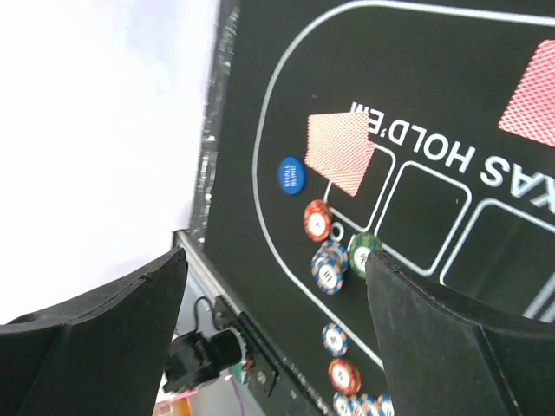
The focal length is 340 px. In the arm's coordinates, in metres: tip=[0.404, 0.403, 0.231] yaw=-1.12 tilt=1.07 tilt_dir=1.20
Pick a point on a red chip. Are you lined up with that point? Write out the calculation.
Red chip: at (316, 217)
Where the gripper would land if lowered vertically: (478, 209)
Offset right in the image ≈ -0.172 m
Offset up in the image ≈ -0.030 m
Image right, in the arm's axes = (cos(yaw), sin(yaw)) = (cos(-1.12), sin(-1.12)) = (0.436, -0.900)
Image up, in the arm's axes = (-sin(yaw), cos(yaw)) = (0.900, 0.436)
Move = offset right * image right + offset up * image up = -0.172 * (0.436, -0.900) + (-0.030) * (0.900, 0.436) = (-0.102, 0.142) m
Target = tip + move = (0.404, 0.403) + (-0.102, 0.142) = (0.302, 0.545) m
Length of the move = sqrt((-0.102)^2 + 0.142^2) = 0.175 m
Lined up (within 0.02 m)? 0.175 >= 0.02, so no
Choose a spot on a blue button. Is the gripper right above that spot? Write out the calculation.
Blue button: at (291, 175)
Where the gripper would land if lowered vertically: (478, 209)
Offset right in the image ≈ -0.230 m
Offset up in the image ≈ 0.017 m
Image right, in the arm's axes = (cos(yaw), sin(yaw)) = (cos(-1.12), sin(-1.12)) = (0.436, -0.900)
Image up, in the arm's axes = (-sin(yaw), cos(yaw)) = (0.900, 0.436)
Move = offset right * image right + offset up * image up = -0.230 * (0.436, -0.900) + 0.017 * (0.900, 0.436) = (-0.085, 0.214) m
Target = tip + move = (0.404, 0.403) + (-0.085, 0.214) = (0.319, 0.617) m
Length of the move = sqrt((-0.085)^2 + 0.214^2) = 0.230 m
Lined up (within 0.02 m)? 0.230 >= 0.02, so no
